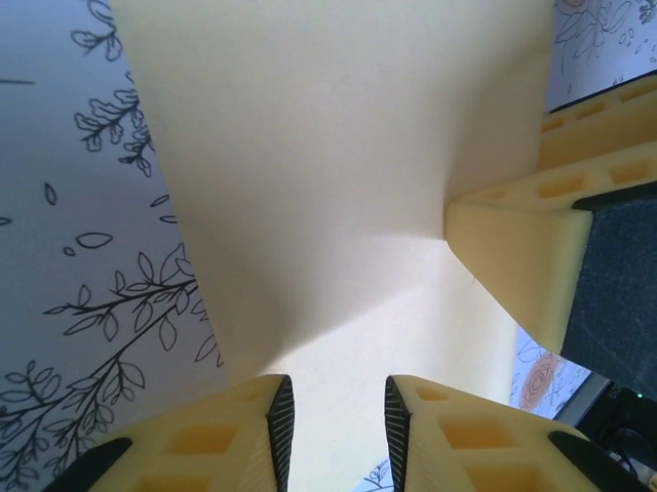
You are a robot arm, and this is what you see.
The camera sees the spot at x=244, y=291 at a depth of 3.5 inches.
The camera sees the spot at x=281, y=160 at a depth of 3.4 inches.
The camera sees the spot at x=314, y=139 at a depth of 3.5 inches.
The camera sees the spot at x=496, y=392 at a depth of 7.3 inches.
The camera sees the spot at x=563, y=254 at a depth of 3.0 inches.
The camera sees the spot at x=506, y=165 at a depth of 5.0 inches.
